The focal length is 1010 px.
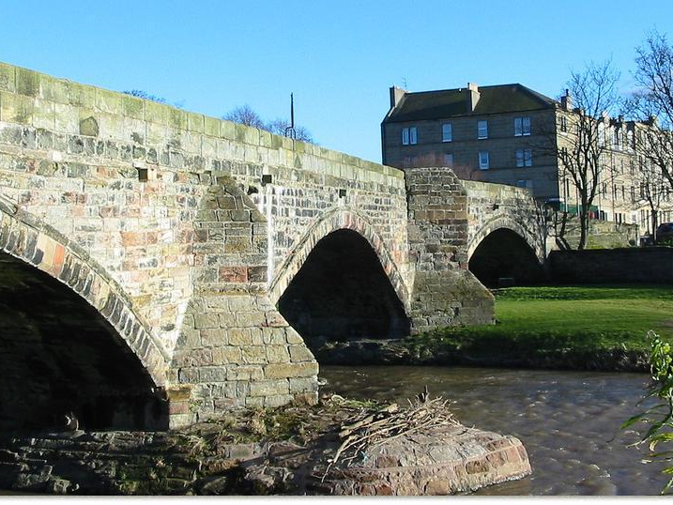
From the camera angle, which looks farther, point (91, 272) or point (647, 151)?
point (647, 151)

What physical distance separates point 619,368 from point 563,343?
145 centimetres

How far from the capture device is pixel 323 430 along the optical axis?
36.5ft

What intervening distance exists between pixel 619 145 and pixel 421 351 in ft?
120

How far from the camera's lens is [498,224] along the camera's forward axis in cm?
2740

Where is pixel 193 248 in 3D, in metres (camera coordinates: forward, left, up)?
(12.05, 1.70, 0.05)

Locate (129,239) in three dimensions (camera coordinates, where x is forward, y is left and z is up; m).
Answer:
(10.79, 2.22, 0.14)

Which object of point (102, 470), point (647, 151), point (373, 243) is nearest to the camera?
point (102, 470)

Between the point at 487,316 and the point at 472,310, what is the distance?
366 millimetres

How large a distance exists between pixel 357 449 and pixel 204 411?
2.04m

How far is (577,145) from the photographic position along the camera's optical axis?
37758 millimetres

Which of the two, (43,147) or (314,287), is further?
(314,287)

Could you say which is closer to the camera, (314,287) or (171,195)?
(171,195)

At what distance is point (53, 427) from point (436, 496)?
4620 millimetres

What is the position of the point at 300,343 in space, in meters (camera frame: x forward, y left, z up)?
(12.35, 0.44, -1.10)

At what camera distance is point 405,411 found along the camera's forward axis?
11760mm

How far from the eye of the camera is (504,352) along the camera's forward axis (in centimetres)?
1958

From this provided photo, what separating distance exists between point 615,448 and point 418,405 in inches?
93.9

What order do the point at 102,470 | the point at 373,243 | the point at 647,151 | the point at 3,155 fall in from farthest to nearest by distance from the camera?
the point at 647,151 → the point at 373,243 → the point at 102,470 → the point at 3,155

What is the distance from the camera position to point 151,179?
1118 cm

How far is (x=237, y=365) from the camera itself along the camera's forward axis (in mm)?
11856

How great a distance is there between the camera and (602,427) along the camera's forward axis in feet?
44.1

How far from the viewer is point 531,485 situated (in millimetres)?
10693
